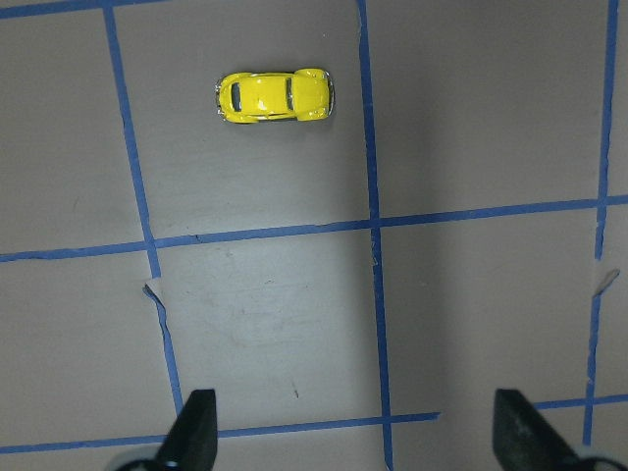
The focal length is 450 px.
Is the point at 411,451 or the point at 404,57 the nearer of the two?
the point at 404,57

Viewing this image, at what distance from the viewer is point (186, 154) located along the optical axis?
0.47 meters

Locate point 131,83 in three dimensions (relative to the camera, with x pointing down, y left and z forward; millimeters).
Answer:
(-152, 183, 451)

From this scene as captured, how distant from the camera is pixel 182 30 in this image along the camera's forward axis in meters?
0.44

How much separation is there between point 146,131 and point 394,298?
0.32 m

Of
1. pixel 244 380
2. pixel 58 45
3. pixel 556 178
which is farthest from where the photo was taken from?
pixel 244 380

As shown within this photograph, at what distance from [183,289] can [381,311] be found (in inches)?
8.68

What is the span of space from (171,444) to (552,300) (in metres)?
0.50

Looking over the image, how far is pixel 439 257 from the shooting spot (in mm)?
497

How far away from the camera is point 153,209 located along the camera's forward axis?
481 mm

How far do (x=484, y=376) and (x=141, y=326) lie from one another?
39.8 centimetres

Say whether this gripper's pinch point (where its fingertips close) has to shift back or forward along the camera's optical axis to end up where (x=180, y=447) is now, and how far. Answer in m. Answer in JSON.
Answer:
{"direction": "back", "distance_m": 0.048}

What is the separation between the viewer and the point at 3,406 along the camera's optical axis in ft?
1.75

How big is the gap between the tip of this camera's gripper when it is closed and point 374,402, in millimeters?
406

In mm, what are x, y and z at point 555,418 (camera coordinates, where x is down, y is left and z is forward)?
(218, -288, 546)

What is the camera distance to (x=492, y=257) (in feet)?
1.63

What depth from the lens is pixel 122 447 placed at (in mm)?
549

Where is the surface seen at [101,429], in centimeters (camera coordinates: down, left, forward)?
(22.9, 25.7, 54.3)

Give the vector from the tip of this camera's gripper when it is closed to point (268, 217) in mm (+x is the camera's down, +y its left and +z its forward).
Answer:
(-79, 64, 324)

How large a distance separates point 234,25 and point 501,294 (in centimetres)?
39.9

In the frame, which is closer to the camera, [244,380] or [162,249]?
[162,249]

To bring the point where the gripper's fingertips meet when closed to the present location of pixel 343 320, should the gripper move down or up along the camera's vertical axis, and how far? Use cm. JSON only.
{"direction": "down", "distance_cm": 3.6}

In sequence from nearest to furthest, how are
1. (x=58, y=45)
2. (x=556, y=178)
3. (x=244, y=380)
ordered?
(x=58, y=45) → (x=556, y=178) → (x=244, y=380)

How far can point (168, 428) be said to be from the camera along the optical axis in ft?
1.78

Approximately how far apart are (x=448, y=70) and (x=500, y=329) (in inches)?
11.39

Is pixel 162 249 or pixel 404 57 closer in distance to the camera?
pixel 404 57

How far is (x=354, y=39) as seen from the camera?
44.4 cm
